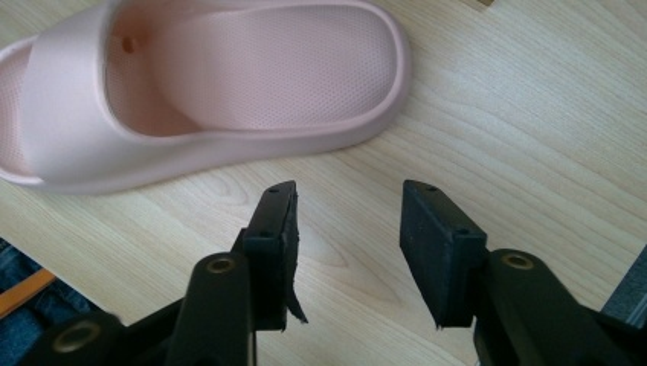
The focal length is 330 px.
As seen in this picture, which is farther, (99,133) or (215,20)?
(215,20)

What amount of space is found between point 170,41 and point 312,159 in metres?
0.112

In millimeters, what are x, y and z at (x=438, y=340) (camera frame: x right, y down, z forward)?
(72, 99, 206)

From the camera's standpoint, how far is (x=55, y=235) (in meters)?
0.229

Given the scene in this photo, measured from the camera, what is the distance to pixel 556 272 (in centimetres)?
20.1

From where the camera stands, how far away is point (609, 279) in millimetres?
198

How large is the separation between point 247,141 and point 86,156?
0.260ft

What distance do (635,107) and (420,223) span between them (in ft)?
0.659

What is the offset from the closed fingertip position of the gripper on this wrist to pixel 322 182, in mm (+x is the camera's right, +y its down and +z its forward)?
(-9, -7, 101)

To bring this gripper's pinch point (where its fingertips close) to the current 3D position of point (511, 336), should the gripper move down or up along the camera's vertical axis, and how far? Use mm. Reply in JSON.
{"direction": "down", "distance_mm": 19}

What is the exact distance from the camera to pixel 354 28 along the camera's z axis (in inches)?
7.12

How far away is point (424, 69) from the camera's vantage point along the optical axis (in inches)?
8.20

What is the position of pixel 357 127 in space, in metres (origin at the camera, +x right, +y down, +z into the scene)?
(0.020, -0.031, 0.188)

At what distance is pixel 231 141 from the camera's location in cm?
18.6

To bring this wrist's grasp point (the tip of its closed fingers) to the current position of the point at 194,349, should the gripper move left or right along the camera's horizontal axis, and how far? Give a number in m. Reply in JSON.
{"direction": "left", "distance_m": 0.028}

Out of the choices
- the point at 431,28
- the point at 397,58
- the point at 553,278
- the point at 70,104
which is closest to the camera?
the point at 553,278

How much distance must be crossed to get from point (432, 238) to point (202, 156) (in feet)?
0.497

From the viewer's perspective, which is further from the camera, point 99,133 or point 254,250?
point 99,133

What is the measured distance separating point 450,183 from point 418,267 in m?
0.129

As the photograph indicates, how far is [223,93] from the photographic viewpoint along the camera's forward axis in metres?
0.192

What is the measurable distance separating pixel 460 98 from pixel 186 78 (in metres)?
0.167

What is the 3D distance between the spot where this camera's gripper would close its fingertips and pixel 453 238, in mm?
46

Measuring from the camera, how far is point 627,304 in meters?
0.198

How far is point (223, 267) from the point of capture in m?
0.072

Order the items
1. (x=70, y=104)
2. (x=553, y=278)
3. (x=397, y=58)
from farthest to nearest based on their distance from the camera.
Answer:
(x=397, y=58) → (x=70, y=104) → (x=553, y=278)

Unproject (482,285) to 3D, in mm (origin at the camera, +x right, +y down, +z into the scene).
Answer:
(33, 21, 68)
